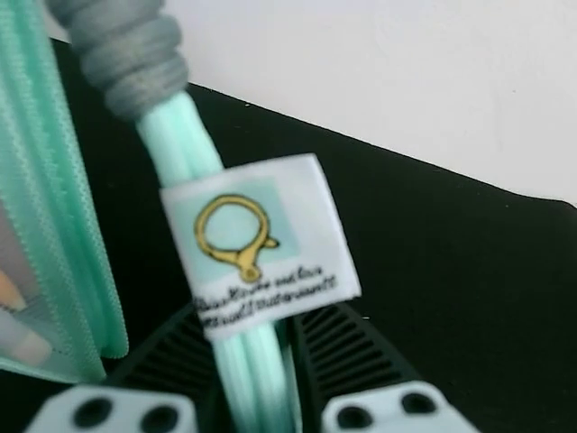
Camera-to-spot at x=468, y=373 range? 209 mm
